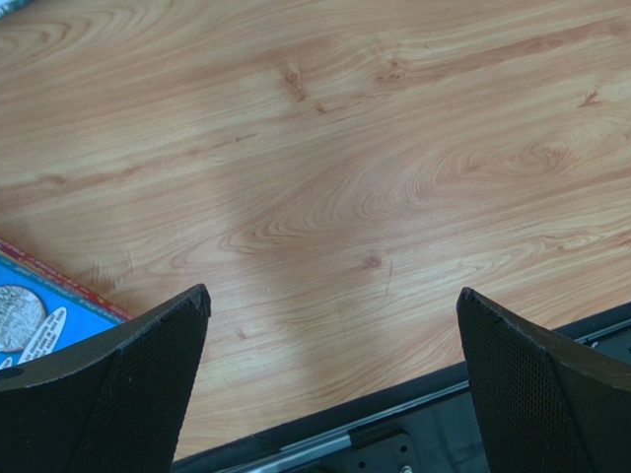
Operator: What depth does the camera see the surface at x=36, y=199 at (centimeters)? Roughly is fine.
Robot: Roughly 35 centimeters.
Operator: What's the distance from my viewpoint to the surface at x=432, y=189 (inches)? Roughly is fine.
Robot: Roughly 15 inches.
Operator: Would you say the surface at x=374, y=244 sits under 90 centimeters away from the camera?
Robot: Yes.
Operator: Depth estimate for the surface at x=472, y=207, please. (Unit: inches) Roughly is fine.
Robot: Roughly 15 inches.
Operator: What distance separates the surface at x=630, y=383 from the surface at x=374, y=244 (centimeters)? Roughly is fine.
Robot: Roughly 32 centimeters.
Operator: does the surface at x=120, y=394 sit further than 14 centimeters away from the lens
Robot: No.
